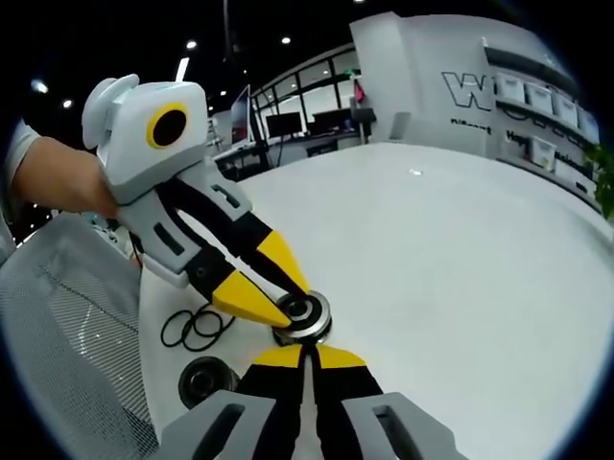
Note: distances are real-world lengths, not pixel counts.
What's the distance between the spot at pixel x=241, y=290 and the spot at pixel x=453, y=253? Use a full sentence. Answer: As the crow flies, the spot at pixel x=241, y=290 to the spot at pixel x=453, y=253 is 19.8 cm.
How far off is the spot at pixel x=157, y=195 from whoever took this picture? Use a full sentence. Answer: The distance from the camera to the spot at pixel x=157, y=195 comes out to 10.4 cm.
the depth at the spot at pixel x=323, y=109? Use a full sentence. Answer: Along the camera's viewing axis, the spot at pixel x=323, y=109 is 338.2 cm out.
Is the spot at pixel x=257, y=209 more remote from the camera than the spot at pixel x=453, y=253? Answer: Yes
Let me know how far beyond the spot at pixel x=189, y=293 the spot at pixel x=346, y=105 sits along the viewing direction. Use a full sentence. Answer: Compared with the spot at pixel x=189, y=293, the spot at pixel x=346, y=105 is farther from the lens by 282.6 cm.
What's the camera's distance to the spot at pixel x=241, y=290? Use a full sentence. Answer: The distance between the lens and the spot at pixel x=241, y=290 is 10.7 cm.
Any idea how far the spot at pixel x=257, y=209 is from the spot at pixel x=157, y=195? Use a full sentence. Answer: The vector from the spot at pixel x=257, y=209 to the spot at pixel x=157, y=195 has a length of 26.0 cm.
